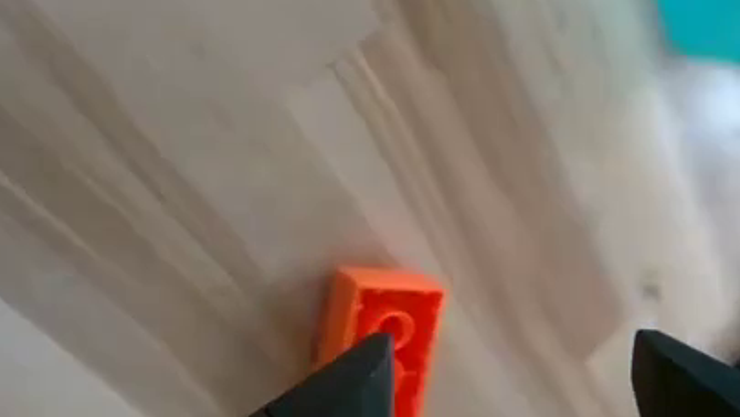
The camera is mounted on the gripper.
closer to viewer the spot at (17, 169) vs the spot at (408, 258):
the spot at (17, 169)
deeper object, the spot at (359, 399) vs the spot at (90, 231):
the spot at (90, 231)
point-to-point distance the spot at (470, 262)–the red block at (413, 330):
4.5 cm
